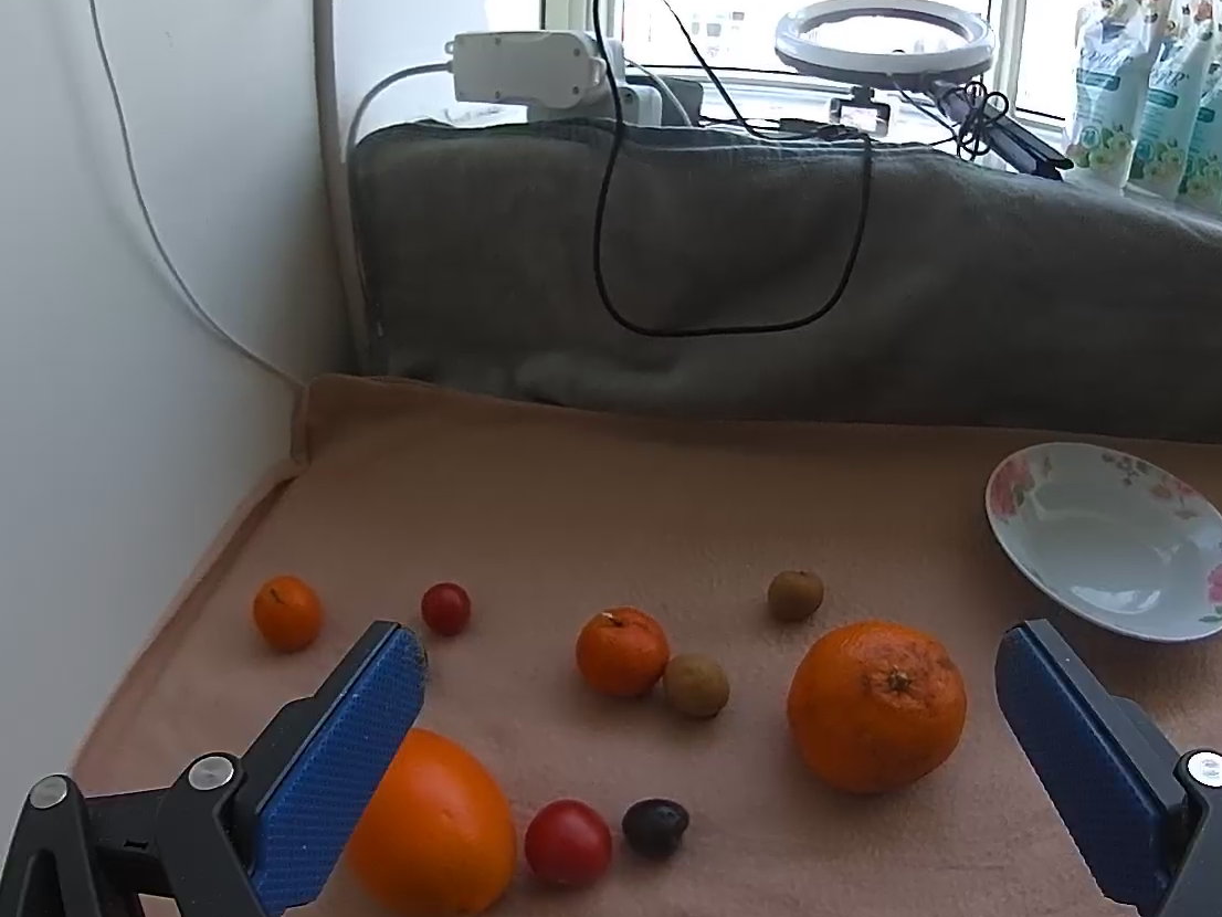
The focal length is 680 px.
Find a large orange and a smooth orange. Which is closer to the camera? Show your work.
Large orange: at (875, 698), depth ≈ 23.1 cm
Smooth orange: at (623, 649), depth ≈ 27.5 cm
Comparison: 23.1 < 27.5
Closer: large orange
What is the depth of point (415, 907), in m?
0.165
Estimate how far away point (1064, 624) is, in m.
0.322
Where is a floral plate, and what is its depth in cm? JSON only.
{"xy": [1108, 534], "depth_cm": 37.8}
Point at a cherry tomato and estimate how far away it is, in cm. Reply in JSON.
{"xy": [568, 843], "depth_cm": 20.0}
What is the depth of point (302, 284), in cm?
39.2
